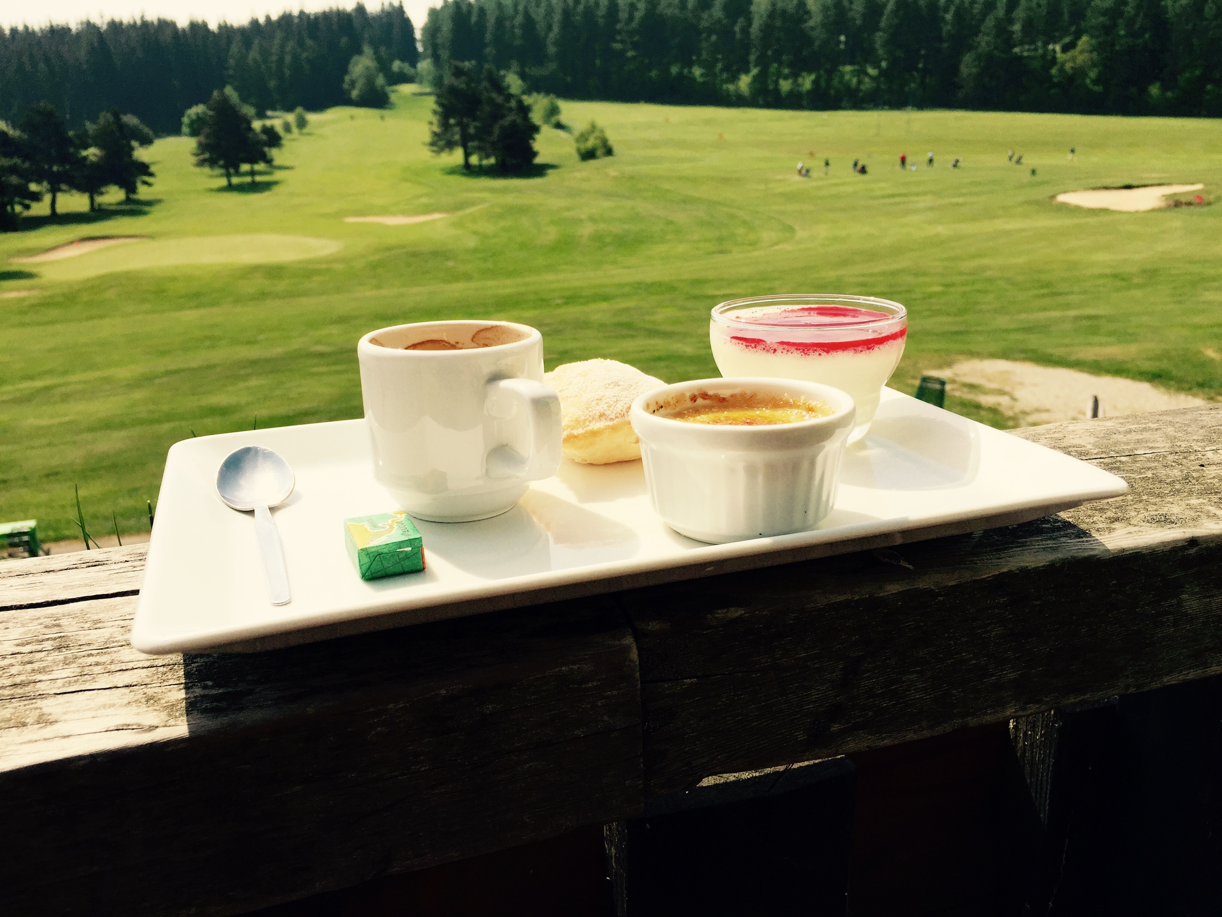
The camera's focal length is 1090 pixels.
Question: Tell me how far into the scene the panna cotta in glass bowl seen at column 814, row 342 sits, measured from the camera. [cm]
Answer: About 46.8 cm.

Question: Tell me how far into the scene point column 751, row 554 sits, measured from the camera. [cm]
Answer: About 33.7 cm.

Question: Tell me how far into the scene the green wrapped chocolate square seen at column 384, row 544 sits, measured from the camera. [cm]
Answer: About 33.6 cm.

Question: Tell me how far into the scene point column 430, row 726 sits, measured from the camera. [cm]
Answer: About 29.7 cm.

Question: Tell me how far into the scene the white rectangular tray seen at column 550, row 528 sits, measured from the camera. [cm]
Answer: About 38.0 cm.

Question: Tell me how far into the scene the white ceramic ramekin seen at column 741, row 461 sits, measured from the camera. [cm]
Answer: About 34.9 cm.

